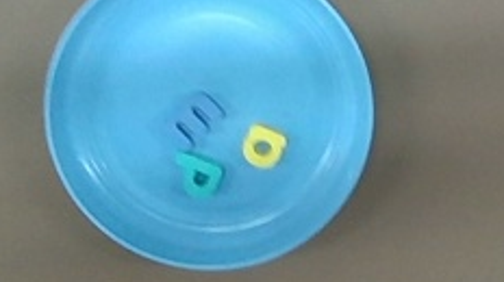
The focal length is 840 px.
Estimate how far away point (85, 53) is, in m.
0.511
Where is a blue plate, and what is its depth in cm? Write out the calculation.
Position in the image: (207, 81)
Endpoints: (46, 110), (372, 110)
Span in pixels = 372 - 46 = 326 px
Real span ~ 19.7 cm
Distance = focal length * real span / span in pixels = 840 * 19.7 / 326 = 50.8 cm
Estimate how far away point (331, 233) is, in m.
0.551
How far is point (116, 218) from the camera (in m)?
0.523
